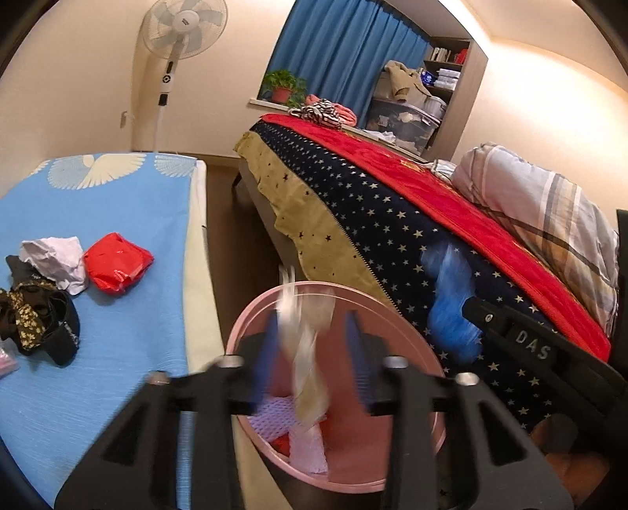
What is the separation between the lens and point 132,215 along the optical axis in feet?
0.878

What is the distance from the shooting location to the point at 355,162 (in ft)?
1.394

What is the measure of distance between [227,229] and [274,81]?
123.5 centimetres

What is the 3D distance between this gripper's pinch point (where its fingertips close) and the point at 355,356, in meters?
0.042

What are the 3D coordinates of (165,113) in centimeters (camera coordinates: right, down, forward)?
(-89.3, -85.7, 106.5)

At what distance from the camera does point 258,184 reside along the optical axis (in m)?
0.803

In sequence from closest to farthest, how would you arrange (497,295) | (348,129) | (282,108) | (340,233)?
(497,295) < (340,233) < (282,108) < (348,129)

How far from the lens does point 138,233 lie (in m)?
0.244

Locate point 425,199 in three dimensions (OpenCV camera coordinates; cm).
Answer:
(16.4, -8.4, 32.6)

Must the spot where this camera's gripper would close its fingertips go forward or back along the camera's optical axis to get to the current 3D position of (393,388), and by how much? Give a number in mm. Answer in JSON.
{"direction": "back", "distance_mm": 62}

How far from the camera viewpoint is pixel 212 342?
0.580ft

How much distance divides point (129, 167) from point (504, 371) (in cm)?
69.7

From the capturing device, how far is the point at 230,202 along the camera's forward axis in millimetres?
1147

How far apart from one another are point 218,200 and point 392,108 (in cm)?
192.3

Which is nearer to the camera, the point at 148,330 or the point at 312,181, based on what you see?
the point at 148,330

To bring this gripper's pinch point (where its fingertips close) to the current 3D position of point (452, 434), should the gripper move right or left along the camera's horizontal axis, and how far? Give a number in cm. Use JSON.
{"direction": "right", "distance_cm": 4.3}

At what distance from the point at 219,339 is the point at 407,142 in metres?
2.435

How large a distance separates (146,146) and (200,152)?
14.86 inches

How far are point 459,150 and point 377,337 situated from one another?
9.864ft

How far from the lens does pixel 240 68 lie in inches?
43.79

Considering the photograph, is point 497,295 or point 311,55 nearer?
point 497,295

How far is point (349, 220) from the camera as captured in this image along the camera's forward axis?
40.8 centimetres

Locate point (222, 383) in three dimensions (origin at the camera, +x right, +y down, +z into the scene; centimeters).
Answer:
(-2.9, 4.0, 6.5)

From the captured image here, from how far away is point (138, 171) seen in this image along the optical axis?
370mm

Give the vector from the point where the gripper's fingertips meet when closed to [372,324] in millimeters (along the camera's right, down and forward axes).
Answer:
(81, 60, 191)

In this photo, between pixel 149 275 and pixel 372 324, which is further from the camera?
pixel 372 324

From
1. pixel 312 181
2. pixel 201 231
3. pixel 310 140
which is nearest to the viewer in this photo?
pixel 201 231
